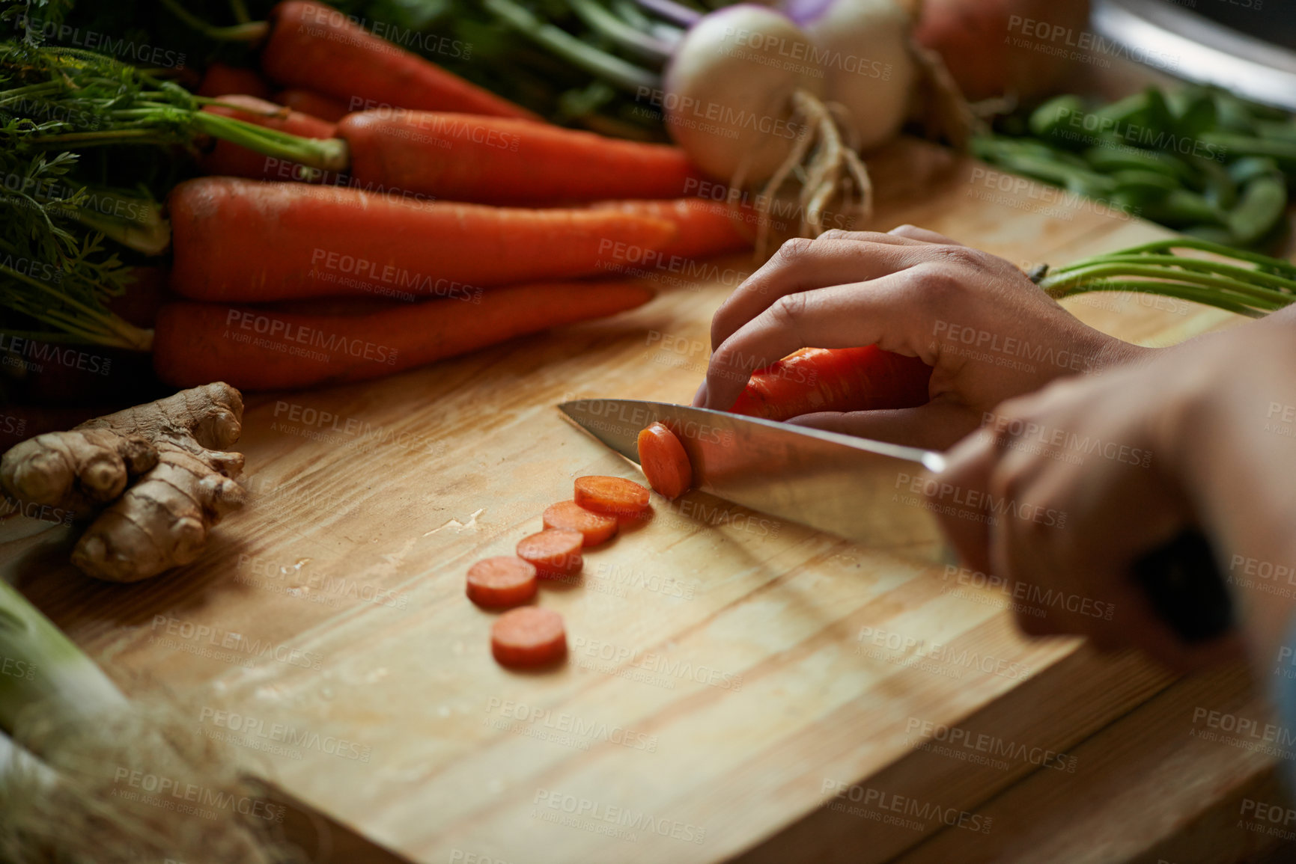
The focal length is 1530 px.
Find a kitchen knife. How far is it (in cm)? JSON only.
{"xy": [870, 492], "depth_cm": 48.8}
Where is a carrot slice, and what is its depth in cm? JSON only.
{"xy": [528, 636], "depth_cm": 48.2}
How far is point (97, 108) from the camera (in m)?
0.60
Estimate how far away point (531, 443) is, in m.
0.59
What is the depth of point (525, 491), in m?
0.56
